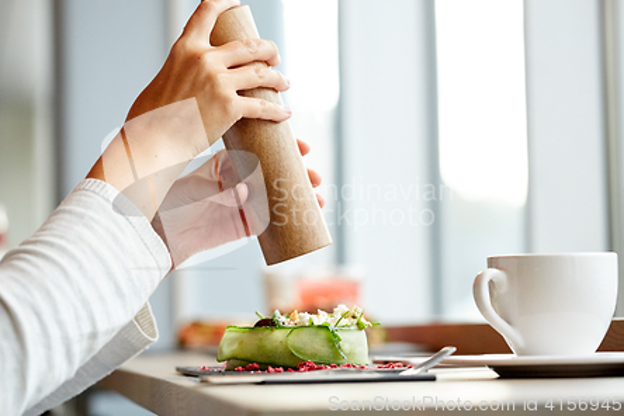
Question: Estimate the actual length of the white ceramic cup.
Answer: 10.9 cm

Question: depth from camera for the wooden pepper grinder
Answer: 89.1 cm

